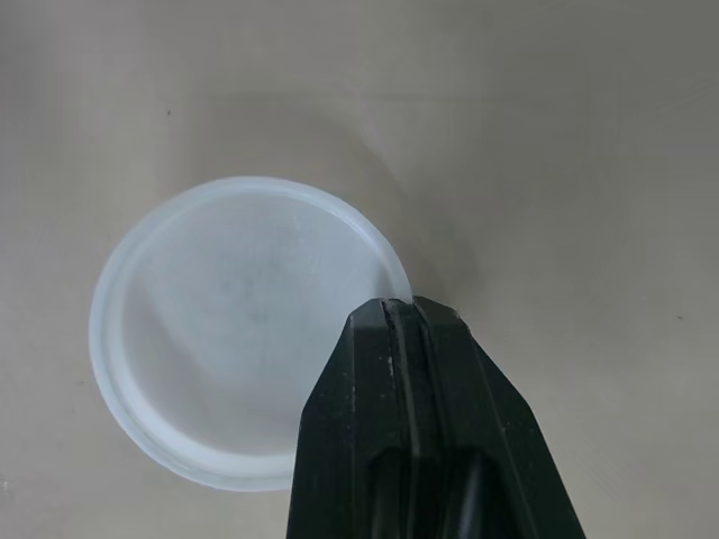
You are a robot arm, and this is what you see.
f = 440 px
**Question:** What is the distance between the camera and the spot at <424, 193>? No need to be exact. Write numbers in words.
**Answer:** ten centimetres

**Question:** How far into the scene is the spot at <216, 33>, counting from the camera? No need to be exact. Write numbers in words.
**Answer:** nine centimetres

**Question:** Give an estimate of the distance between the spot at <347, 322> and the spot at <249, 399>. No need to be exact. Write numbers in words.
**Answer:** three centimetres

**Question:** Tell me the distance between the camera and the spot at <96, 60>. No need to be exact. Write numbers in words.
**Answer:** ten centimetres

